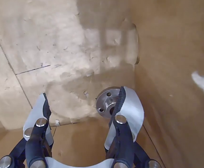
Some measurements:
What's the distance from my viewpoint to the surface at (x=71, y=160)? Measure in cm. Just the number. 14.0
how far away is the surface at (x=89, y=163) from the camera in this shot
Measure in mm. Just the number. 135
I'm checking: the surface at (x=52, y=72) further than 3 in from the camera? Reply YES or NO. YES.
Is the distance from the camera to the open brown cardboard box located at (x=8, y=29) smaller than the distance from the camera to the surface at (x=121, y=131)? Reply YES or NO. NO.
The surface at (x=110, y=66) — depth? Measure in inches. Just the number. 6.3
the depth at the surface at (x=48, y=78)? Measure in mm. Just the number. 161
